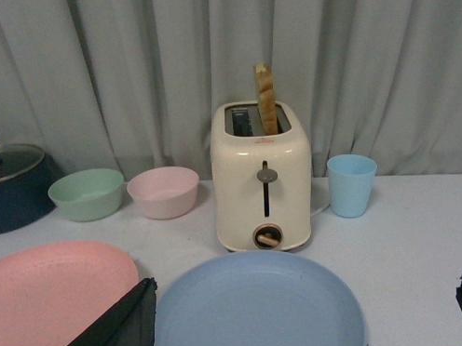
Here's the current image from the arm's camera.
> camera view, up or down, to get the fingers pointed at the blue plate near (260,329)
down
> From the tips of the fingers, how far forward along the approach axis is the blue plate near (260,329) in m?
0.203
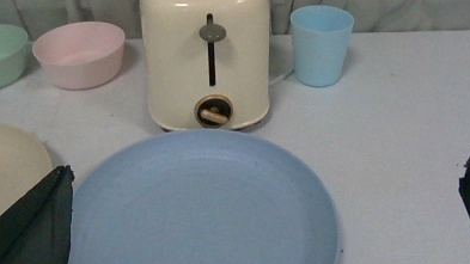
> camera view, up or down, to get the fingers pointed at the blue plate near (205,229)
down
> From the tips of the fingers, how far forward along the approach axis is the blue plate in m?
0.204
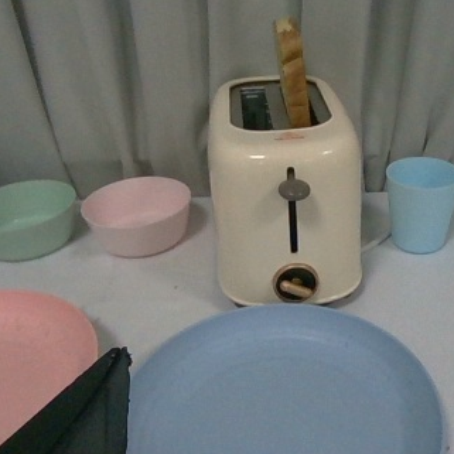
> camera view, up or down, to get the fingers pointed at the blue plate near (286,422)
down
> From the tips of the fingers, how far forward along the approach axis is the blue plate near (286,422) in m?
0.205
